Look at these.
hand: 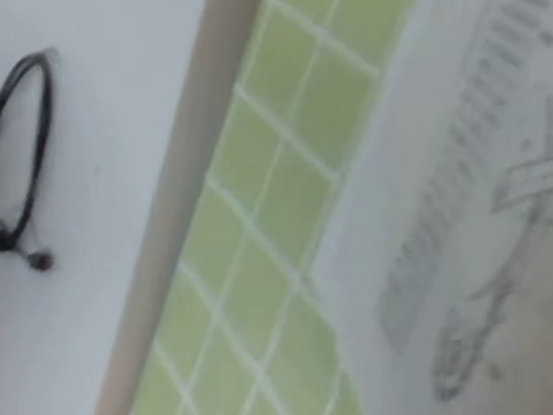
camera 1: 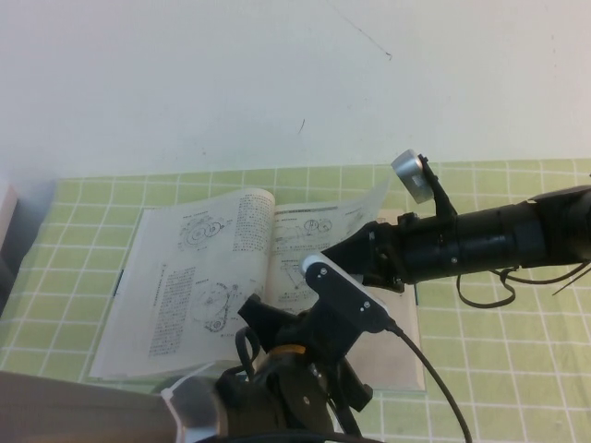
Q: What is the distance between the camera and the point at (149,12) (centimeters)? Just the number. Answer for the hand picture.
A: 63.1
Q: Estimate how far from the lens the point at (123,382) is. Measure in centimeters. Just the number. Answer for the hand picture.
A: 58.7
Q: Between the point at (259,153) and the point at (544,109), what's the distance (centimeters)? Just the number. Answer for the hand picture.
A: 24.0
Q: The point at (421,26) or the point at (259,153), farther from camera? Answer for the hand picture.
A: point at (259,153)
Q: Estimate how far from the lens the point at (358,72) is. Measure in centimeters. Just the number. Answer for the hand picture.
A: 42.6
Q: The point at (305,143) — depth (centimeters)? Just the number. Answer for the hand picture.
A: 45.2
